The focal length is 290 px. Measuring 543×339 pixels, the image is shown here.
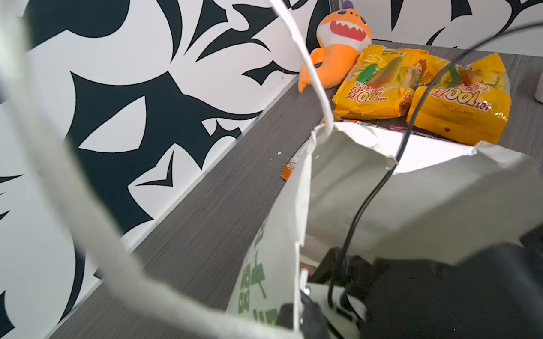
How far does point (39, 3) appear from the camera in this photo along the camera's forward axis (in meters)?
0.373

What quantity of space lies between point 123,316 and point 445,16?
819mm

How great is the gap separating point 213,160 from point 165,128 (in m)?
0.124

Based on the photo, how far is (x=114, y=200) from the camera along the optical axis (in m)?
0.507

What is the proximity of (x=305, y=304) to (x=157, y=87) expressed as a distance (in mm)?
489

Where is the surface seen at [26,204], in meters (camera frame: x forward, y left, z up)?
(0.428, 0.332, -0.044)

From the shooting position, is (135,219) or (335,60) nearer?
(135,219)

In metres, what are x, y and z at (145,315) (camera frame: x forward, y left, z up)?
(0.433, 0.176, -0.193)

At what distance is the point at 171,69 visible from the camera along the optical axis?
51.1cm

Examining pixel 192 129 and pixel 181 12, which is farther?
pixel 192 129

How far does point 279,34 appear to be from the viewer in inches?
26.03

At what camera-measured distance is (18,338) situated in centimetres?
46.9

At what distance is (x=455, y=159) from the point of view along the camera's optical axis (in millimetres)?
191

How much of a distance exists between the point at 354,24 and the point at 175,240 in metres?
0.537

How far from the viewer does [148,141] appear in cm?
51.9

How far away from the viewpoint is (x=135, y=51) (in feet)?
1.523
